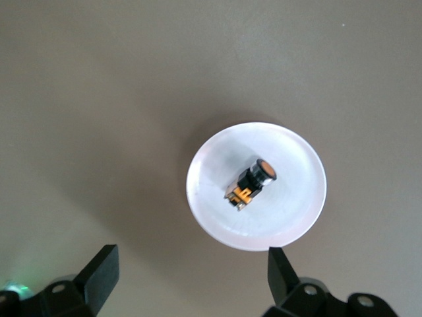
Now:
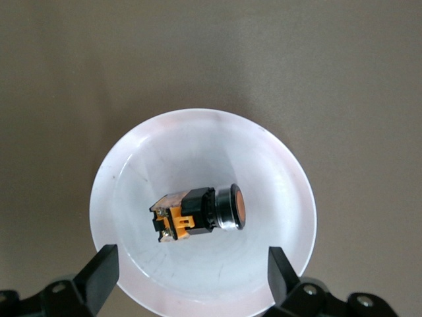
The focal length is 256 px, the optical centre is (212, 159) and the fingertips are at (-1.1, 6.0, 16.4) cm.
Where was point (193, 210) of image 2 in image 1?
[245, 185]
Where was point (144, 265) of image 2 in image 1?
[241, 230]
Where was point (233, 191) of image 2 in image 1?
[259, 163]
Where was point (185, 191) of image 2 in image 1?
[236, 178]
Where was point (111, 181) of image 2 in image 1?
[196, 196]
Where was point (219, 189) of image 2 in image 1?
[252, 166]
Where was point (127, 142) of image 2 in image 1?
[192, 172]
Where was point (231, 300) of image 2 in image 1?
[298, 222]
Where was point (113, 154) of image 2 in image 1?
[189, 183]
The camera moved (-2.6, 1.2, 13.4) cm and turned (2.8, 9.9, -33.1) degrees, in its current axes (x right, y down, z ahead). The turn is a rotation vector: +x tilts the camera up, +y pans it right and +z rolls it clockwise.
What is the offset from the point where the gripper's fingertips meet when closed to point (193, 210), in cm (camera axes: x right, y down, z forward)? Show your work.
In image 1: (245, 185)
Lens distortion: small
Corrected for the turn = (245, 185) rotated by (-2.8, -9.9, 33.1) degrees = (180, 198)
Parallax in x = 180 - 193 = -13 px
Pixels from centre = 180 - 212 = -32 px
Depth = (focal length * move right - pixels from centre * move ahead) / parallax = (256 * (-2.6) - (-32) * 13.4) / (-13) = (-665.6 - (-428.8)) / (-13) = -236.8 / (-13) = 18.2 cm
Right of the camera = (x - centre x) * depth / focal length = (193 - 212) * 18.2 / 256 = -1.4 cm
Down from the camera = (y - centre y) * depth / focal length = (210 - 159) * 18.2 / 256 = 3.6 cm
Offset = (right, down, depth) - fingertips = (-1.4, 3.6, 18.2) - (-1.1, 6.0, 16.4) = (-0.3, -2.4, 1.8) cm
Between the fingers? no
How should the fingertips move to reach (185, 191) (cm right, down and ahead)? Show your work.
In image 1: (236, 178)
Lens distortion: small
Corrected for the turn = (236, 178) rotated by (-2.8, -9.9, 33.1) degrees = (176, 188)
Parallax in x = 176 - 185 = -9 px, too small to triangulate
Depth ≈ 21.3 cm
Right of the camera = (x - centre x) * depth / focal length = (185 - 212) * 21.3 / 256 = -2.2 cm
Down from the camera = (y - centre y) * depth / focal length = (191 - 159) * 21.3 / 256 = 2.7 cm
Offset = (right, down, depth) - fingertips = (-2.2, 2.7, 21.3) - (-1.1, 6.0, 16.4) = (-1.1, -3.3, 4.9) cm
Between the fingers? no
